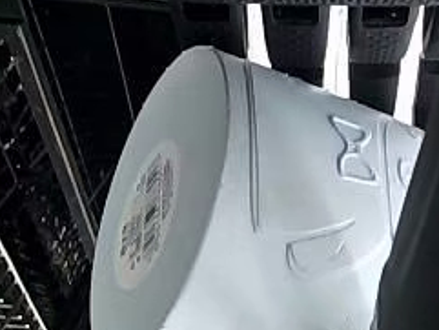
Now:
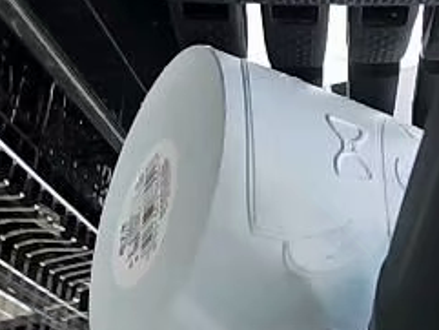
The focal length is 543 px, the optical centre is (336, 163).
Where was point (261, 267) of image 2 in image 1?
moved
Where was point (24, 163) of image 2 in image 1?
out of view
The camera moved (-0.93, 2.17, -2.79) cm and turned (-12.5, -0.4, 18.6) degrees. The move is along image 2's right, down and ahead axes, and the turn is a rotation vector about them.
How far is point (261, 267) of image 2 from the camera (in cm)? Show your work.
Same point in image 1: it moved, so can't triangulate
Depth ≈ 9.2 cm
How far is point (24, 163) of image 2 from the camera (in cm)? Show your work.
Same point in image 1: out of view, so can't triangulate
Depth ≈ 49.8 cm
